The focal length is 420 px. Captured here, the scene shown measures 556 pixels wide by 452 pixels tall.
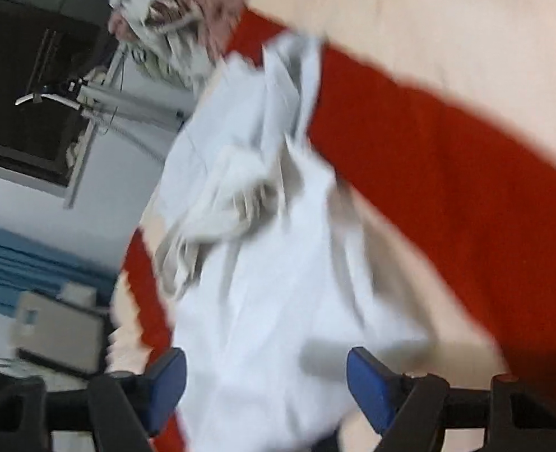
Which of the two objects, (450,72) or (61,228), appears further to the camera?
(61,228)

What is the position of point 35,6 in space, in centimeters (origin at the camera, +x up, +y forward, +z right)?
(99.5, 142.1, -105.0)

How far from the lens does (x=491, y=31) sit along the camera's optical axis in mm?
215

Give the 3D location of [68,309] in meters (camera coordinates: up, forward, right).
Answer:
(-0.322, 1.478, -0.833)

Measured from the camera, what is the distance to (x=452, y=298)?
185 mm

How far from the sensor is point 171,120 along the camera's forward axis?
1.44 m

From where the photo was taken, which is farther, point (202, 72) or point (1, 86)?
point (1, 86)

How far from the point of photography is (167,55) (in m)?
1.20

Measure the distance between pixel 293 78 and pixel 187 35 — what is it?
0.90 metres

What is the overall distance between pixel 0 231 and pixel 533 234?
7.101 feet

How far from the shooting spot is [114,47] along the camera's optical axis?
1562 mm

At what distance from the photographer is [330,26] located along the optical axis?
1.276 ft

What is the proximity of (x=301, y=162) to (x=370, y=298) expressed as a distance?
138 mm

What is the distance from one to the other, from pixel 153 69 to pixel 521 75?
55.34 inches

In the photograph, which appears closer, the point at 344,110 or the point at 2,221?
the point at 344,110

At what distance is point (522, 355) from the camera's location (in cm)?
14.3

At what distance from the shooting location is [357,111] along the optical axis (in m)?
0.30

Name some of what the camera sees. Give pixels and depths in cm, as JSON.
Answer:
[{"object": "blanket", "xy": [482, 190], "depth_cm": 18.6}]
